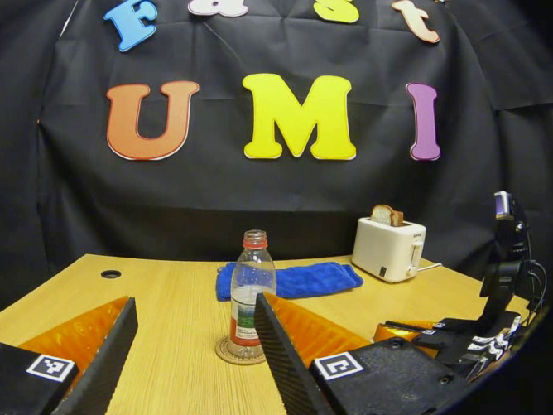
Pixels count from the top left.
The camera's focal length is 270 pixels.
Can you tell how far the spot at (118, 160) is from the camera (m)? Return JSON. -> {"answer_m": 0.640}
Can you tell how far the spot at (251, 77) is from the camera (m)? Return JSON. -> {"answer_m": 0.694}
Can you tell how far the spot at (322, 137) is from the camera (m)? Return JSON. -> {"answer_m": 0.736}
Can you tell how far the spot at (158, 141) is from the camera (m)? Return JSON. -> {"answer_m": 0.666}
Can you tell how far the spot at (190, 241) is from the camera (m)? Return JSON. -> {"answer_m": 0.703}
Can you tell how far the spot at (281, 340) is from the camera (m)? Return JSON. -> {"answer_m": 0.105}
